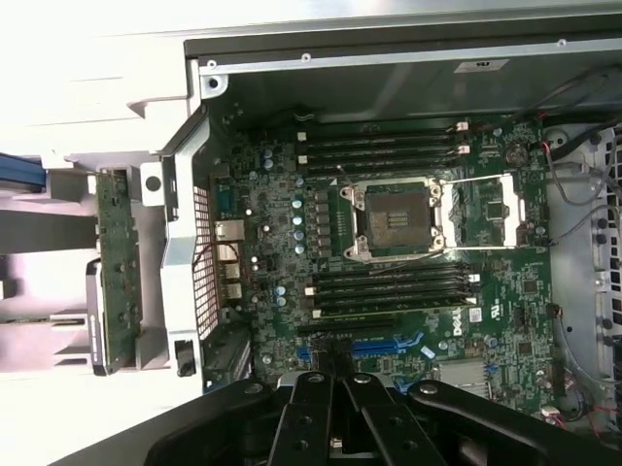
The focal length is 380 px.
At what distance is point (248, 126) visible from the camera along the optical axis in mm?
335

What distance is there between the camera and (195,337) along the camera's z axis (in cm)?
20.3

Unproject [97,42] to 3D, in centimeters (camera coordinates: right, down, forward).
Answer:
(-20.4, -18.8, 36.4)

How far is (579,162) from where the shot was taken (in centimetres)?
37.6

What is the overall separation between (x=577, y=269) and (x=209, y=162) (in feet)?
1.187

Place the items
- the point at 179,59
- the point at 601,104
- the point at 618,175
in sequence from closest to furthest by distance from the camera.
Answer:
the point at 179,59
the point at 601,104
the point at 618,175

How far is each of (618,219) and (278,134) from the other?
311 millimetres

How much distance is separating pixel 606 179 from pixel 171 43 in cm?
38.6

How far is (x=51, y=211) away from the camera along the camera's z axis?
36.2 centimetres

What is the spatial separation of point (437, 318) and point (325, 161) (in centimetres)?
18.0

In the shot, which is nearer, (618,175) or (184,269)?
(184,269)

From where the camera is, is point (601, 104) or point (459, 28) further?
point (601, 104)

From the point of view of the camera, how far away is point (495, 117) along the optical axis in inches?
13.77

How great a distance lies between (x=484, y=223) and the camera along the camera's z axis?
356mm

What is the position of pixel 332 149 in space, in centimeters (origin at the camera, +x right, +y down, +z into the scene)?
(2.1, -8.1, 34.8)

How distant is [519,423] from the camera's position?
3.31 inches

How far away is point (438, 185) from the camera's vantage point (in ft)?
1.149

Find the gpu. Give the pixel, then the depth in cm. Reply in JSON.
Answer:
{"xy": [116, 271], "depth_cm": 30.3}
